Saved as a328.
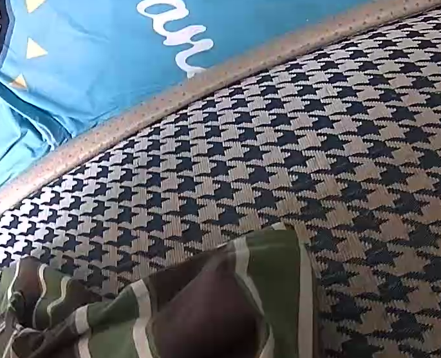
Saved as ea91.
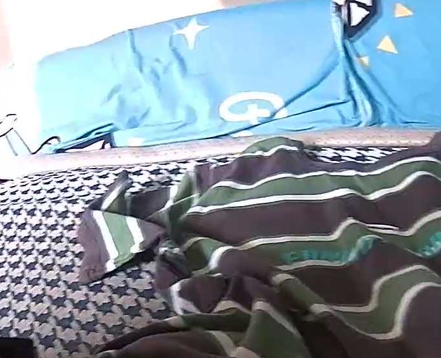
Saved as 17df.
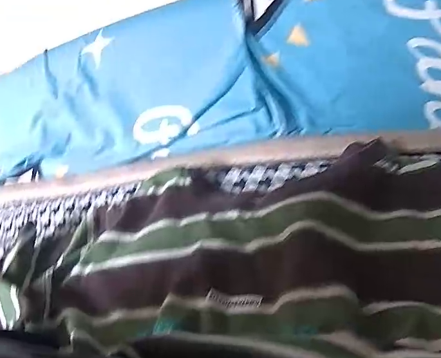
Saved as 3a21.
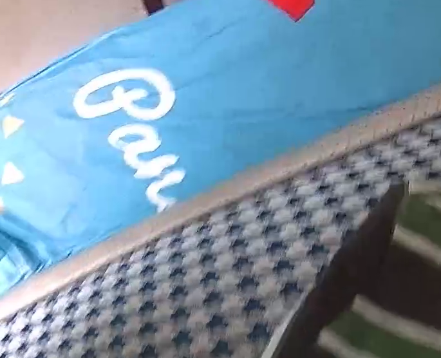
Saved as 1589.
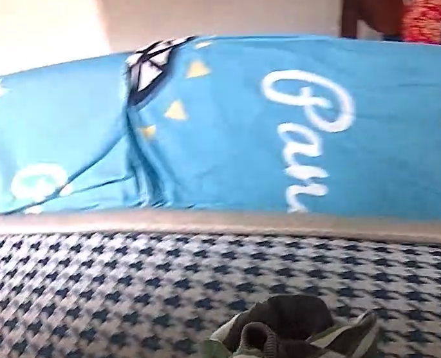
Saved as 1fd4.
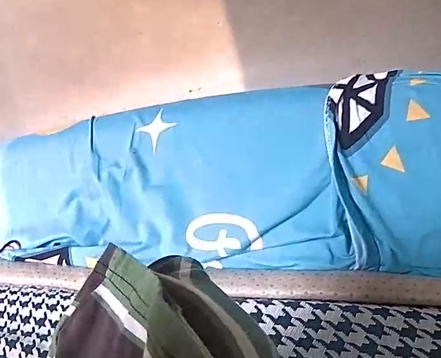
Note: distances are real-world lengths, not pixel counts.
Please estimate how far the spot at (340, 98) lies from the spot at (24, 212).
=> around 16.0 inches
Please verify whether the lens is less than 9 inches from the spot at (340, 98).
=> no
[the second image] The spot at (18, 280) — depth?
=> around 16.0 inches
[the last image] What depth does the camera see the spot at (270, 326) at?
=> around 14.2 inches
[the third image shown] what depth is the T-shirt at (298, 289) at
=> around 10.8 inches
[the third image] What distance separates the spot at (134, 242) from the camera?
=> around 15.2 inches
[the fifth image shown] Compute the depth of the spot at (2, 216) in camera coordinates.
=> around 20.3 inches
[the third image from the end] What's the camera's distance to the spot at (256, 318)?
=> around 10.7 inches
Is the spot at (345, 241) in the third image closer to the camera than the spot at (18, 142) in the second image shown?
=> yes
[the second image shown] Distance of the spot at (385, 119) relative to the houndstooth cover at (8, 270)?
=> around 16.8 inches
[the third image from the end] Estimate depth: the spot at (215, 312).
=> around 11.5 inches
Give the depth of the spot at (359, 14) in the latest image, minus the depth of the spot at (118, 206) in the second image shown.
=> 31.1 inches
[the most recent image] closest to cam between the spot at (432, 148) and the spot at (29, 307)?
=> the spot at (432, 148)
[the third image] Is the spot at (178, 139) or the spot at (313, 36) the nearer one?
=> the spot at (313, 36)
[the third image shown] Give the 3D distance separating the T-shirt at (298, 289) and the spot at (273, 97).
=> around 9.2 inches
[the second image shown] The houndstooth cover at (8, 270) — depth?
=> around 17.0 inches
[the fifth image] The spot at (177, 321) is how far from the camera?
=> around 12.6 inches
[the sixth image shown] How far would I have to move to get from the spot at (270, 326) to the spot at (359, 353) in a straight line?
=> around 3.1 inches
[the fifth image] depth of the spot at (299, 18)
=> around 58.3 inches
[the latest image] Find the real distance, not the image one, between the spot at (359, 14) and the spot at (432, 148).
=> around 39.2 inches
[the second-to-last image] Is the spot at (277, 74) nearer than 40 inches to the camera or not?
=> yes
